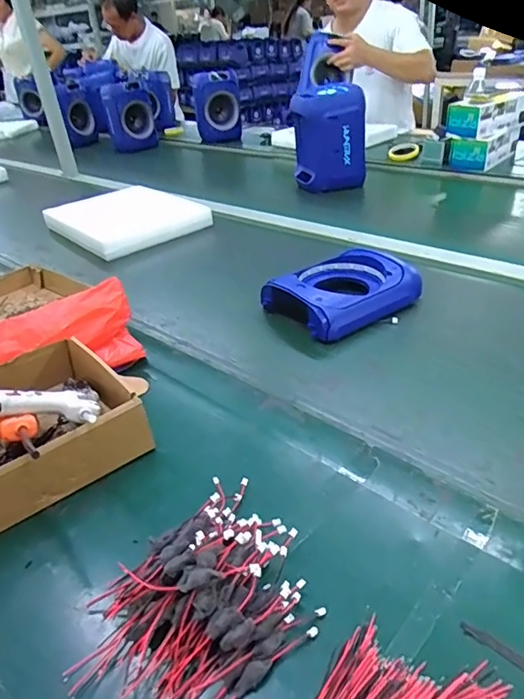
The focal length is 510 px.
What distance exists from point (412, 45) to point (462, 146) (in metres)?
0.488

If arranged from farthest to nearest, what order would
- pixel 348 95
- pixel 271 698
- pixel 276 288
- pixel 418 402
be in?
pixel 348 95
pixel 276 288
pixel 418 402
pixel 271 698

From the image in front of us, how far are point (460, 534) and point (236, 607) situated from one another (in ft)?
0.706

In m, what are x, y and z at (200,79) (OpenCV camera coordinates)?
(-0.195, -0.856, 1.617)

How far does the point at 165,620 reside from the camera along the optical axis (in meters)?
0.380

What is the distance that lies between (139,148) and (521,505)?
5.607 feet

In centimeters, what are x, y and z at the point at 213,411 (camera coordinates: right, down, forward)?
(-6.0, 7.7, 63.4)

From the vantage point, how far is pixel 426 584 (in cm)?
42.0

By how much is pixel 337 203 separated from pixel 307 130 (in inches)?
7.83

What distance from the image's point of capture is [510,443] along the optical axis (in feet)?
1.829

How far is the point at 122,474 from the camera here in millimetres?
551

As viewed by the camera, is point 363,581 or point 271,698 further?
point 363,581

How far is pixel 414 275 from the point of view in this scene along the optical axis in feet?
2.664

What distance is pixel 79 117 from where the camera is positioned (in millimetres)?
1746

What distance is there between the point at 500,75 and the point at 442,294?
2.056 m

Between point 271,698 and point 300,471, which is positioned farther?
point 300,471

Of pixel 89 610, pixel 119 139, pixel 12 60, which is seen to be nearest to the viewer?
pixel 89 610

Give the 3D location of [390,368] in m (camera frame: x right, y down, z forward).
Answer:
(0.174, 0.026, 0.691)

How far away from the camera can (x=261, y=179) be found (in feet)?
5.475

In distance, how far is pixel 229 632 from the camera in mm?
366

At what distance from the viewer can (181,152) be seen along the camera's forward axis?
1.928m

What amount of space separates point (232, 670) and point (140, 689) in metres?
0.065
